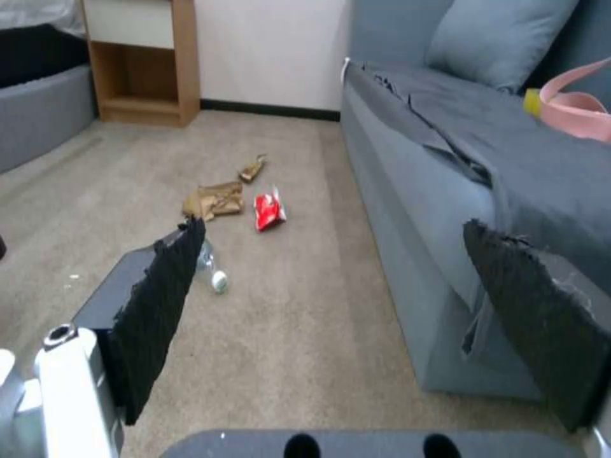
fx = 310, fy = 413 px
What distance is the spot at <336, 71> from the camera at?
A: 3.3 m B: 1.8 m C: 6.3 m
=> B
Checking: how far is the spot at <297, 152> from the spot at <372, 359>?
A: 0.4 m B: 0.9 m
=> B
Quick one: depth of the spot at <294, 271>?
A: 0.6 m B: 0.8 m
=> B
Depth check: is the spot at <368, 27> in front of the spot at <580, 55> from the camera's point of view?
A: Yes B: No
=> B
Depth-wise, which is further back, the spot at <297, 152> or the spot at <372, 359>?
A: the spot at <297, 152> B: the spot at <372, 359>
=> A
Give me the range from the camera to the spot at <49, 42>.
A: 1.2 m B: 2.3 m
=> A
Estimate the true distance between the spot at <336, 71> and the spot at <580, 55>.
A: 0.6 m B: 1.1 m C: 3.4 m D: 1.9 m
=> B
